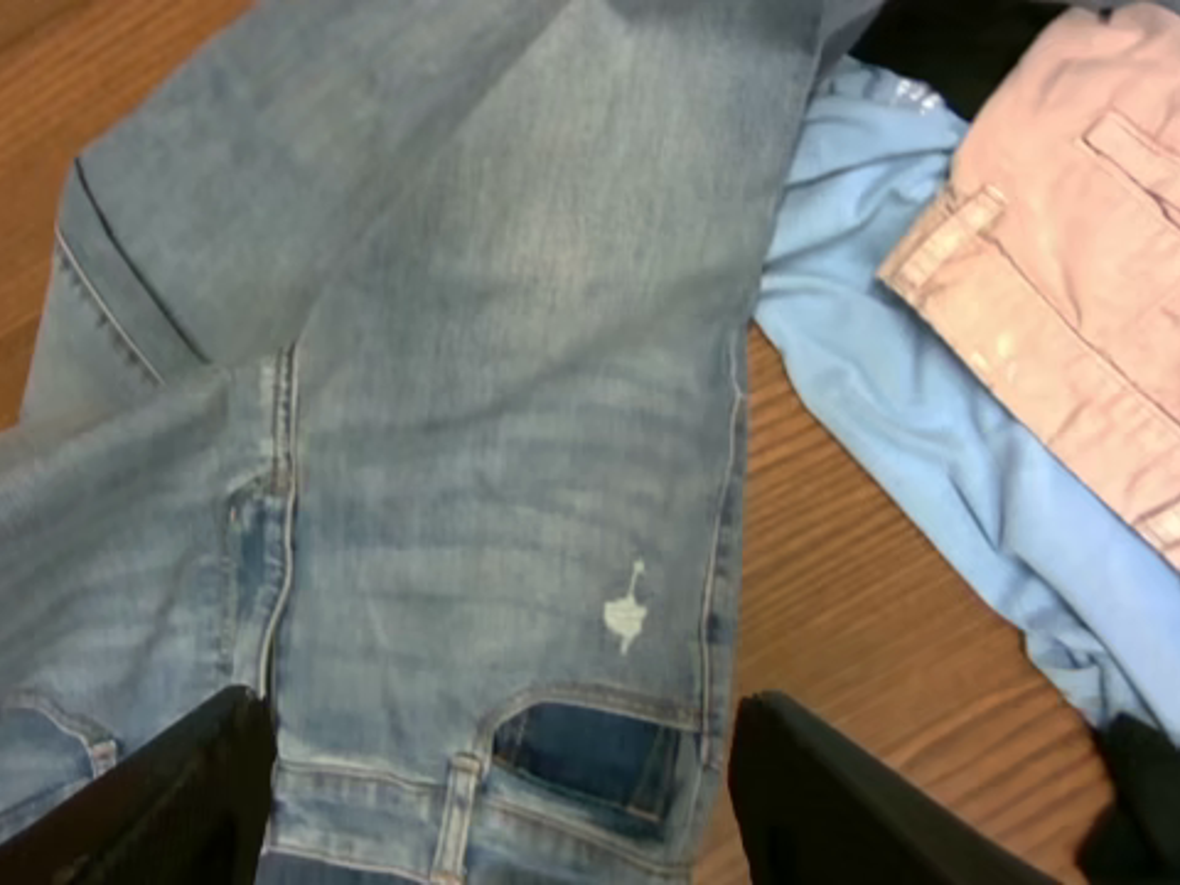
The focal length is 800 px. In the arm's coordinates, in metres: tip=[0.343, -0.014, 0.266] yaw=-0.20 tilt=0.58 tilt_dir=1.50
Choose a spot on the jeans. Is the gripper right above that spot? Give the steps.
Jeans: pixel (355, 490)
Spot straight below the gripper: (554, 604)
Error right in the image ≈ -0.095 m
Error up in the image ≈ 0.053 m
Image right, in the arm's axes = (cos(yaw), sin(yaw)) = (cos(-0.20), sin(-0.20)) = (0.980, -0.199)
Image up, in the arm's axes = (-sin(yaw), cos(yaw)) = (0.199, 0.980)
Move = error right × image right + error up × image up = -0.095 × (0.980, -0.199) + 0.053 × (0.199, 0.980) = (-0.083, 0.071) m
Goal = tip + move = (0.343, -0.014) + (-0.083, 0.071) = (0.260, 0.057) m
Distance to move = √((-0.083)² + 0.071²) = 0.109 m
Lined up (within 0.02 m)? 0.109 ≥ 0.02, so no
